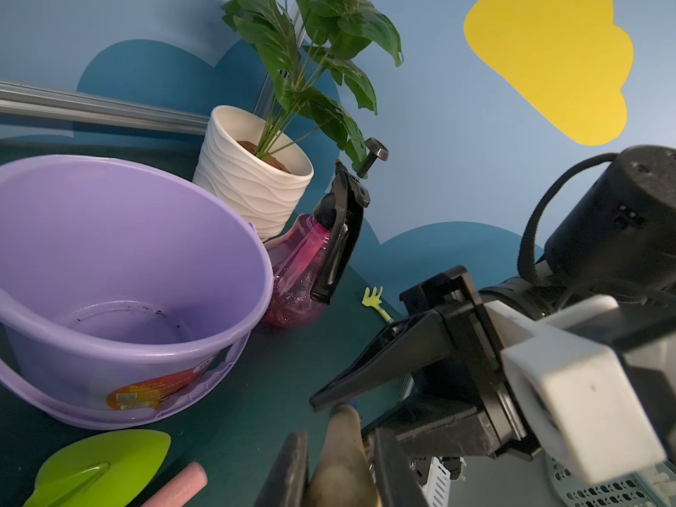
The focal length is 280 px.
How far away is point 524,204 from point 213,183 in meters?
0.586

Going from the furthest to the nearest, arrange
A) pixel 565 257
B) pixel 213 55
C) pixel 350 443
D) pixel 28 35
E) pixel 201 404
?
pixel 213 55
pixel 28 35
pixel 201 404
pixel 565 257
pixel 350 443

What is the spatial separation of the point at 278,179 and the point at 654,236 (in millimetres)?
449

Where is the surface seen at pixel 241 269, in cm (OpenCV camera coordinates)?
(-10.6, 1.8, 31.4)

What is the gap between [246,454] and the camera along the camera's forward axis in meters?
0.318

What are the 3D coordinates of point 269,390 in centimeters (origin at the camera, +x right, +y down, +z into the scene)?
(-9.5, 18.0, 38.6)

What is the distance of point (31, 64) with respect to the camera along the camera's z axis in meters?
0.417

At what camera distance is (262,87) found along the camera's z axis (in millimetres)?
726

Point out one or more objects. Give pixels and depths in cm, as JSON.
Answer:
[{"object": "white plant pot", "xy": [243, 175], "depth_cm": 48.0}, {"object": "pink spray bottle", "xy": [304, 263], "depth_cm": 41.2}, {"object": "lilac bucket", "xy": [75, 227], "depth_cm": 26.4}, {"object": "lime-green trowel", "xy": [110, 465], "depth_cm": 23.8}]

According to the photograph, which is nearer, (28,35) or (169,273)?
(169,273)

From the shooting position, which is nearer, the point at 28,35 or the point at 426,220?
the point at 28,35

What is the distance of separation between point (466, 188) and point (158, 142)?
0.636m

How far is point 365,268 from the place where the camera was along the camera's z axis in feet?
2.403

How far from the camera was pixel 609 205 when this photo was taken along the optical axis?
149 millimetres

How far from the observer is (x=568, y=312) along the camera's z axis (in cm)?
9.5

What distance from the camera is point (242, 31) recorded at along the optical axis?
0.438 m

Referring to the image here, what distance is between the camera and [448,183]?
60.6 centimetres

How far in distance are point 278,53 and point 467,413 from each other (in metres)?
0.498
